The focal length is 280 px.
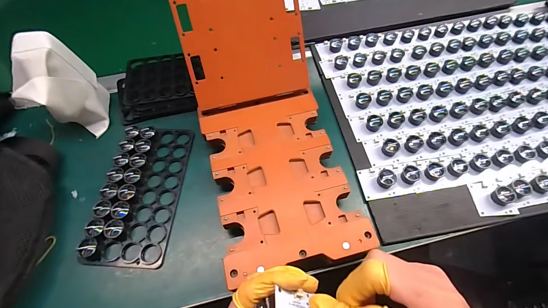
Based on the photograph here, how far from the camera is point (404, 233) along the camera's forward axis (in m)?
0.342

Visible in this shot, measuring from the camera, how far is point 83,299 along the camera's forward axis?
0.328 m

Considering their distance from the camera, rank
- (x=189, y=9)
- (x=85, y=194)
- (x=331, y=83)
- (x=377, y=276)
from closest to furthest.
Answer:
(x=377, y=276), (x=189, y=9), (x=85, y=194), (x=331, y=83)

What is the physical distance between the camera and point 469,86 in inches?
17.45

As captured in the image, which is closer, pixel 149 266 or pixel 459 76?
pixel 149 266

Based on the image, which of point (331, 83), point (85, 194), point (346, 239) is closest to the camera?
point (346, 239)

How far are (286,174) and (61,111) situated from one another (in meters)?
0.314

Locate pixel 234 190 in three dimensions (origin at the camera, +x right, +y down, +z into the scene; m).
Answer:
(-0.049, 0.045, 0.345)

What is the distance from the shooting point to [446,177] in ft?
1.243

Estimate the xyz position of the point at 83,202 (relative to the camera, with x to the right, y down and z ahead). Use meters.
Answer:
(-0.257, 0.065, 0.375)

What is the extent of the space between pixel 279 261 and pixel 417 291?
156 mm

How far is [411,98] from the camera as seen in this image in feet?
1.451

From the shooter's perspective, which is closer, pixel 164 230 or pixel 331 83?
pixel 164 230

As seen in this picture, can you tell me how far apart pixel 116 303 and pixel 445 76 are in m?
0.579

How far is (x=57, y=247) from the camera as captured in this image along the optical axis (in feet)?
1.109

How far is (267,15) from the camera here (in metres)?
0.364

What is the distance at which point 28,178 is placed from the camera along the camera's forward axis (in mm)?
360

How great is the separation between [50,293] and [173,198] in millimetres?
166

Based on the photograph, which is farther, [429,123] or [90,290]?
[429,123]

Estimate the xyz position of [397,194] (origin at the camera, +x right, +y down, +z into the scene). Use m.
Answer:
(0.163, 0.054, 0.367)

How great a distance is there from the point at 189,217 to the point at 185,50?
21.6 cm

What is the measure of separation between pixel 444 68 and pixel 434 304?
0.423 m

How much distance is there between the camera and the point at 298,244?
309mm
